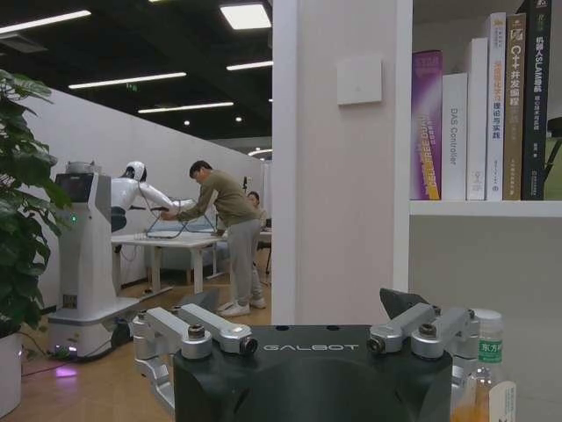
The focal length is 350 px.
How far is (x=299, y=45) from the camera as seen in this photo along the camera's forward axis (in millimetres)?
707

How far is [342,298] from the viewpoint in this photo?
27.43 inches

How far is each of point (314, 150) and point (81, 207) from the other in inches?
82.58

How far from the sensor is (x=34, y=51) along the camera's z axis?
238.04 inches

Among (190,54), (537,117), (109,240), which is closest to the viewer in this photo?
(537,117)

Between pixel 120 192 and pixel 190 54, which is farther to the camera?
pixel 190 54

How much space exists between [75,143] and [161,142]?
1.27 m

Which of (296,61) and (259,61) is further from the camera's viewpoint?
(259,61)

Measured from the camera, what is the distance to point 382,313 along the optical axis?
68.3 centimetres

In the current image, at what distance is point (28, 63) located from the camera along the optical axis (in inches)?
250.94

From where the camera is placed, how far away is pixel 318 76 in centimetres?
69.6

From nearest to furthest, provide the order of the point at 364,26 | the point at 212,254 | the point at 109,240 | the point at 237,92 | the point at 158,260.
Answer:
the point at 364,26 < the point at 109,240 < the point at 158,260 < the point at 212,254 < the point at 237,92

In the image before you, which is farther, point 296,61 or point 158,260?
point 158,260

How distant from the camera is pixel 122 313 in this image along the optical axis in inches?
98.96

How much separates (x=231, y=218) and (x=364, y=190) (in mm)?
2544

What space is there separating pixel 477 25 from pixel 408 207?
1.365 ft

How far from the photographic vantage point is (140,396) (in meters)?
1.88

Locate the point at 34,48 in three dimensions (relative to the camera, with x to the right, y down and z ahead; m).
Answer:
(-4.216, -2.854, 5.923)

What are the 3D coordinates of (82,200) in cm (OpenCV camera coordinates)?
(-130.6, -9.1, 226.7)

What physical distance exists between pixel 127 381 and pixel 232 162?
4717mm

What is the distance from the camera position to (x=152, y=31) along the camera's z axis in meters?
4.89

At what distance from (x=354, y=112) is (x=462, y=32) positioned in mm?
227

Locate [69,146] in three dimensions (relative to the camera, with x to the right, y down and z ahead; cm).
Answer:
(-217.8, -70.8, 355.9)
